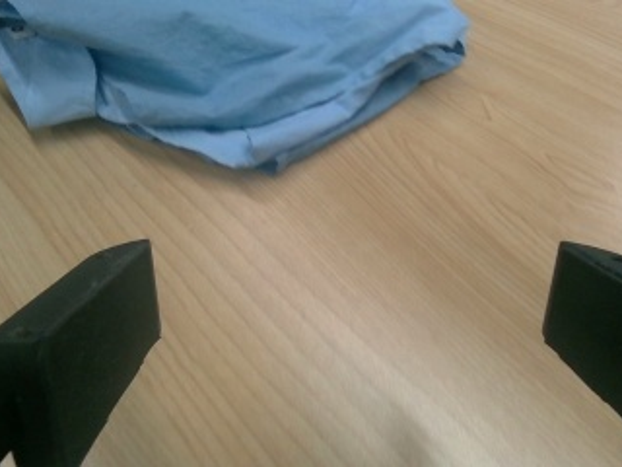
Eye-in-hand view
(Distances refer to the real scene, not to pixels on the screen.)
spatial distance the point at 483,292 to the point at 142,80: 20.9 centimeters
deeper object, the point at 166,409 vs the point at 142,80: The point at 142,80
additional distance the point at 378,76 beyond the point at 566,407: 7.8 centimeters
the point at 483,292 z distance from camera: 18.7 centimeters
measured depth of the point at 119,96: 22.2 centimeters
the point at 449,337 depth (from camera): 17.6 centimeters
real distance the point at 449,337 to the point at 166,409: 11.7 centimeters
